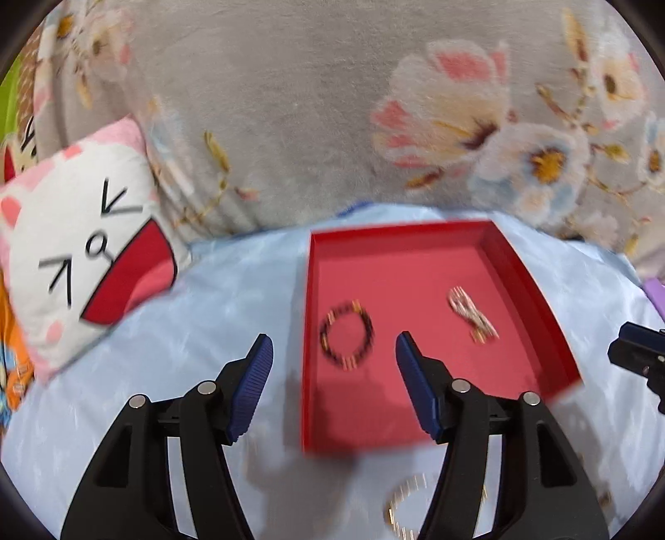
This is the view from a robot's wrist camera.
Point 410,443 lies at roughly 16.8cm from the camera.
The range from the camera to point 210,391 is 6.9cm.
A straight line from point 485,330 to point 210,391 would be 25.6cm long.
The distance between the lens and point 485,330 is 22.9cm.
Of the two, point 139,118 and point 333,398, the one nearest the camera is point 333,398.
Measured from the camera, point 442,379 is 7.9cm away.
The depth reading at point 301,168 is 33.0cm.
